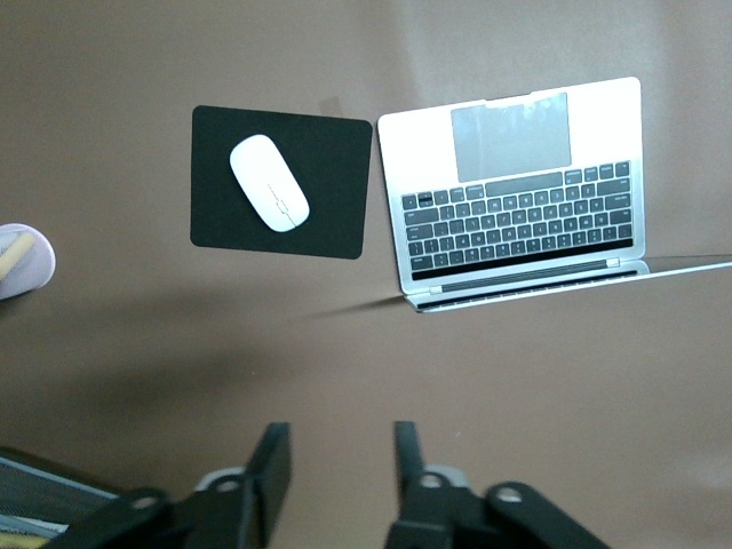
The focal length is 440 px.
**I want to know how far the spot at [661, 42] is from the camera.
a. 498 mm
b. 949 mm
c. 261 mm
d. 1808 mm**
a.

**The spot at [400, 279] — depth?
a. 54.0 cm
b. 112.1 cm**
a.

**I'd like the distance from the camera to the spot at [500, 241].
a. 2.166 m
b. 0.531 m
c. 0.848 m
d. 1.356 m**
b.

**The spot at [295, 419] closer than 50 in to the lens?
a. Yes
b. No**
a.

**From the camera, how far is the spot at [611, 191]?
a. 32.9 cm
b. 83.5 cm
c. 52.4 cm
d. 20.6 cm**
c.

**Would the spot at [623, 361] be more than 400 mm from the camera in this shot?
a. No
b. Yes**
b.

